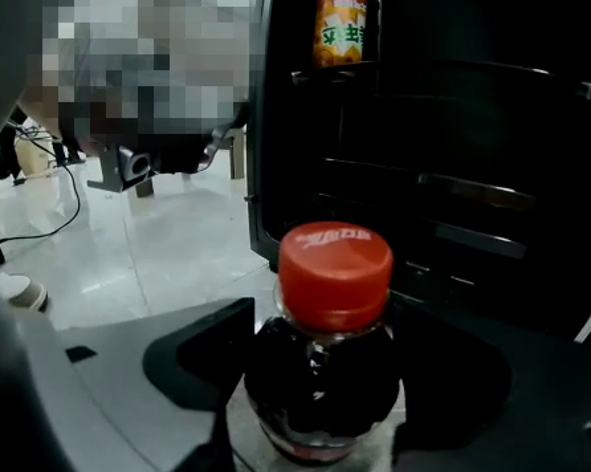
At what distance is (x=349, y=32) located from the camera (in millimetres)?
146

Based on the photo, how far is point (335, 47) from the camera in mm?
158

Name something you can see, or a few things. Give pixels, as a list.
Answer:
- red screw cap [326, 324]

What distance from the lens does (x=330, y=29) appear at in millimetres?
149

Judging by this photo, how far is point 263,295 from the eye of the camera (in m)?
0.263

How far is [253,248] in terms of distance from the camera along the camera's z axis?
0.996 ft

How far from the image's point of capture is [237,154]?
86.1 cm

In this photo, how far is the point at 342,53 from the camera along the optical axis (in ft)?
0.530

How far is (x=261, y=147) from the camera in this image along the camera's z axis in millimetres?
231

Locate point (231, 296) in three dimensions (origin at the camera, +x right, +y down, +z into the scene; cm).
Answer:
(-8.4, 7.9, 26.0)

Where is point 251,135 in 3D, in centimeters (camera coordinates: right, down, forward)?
(-5.9, -12.5, 23.3)
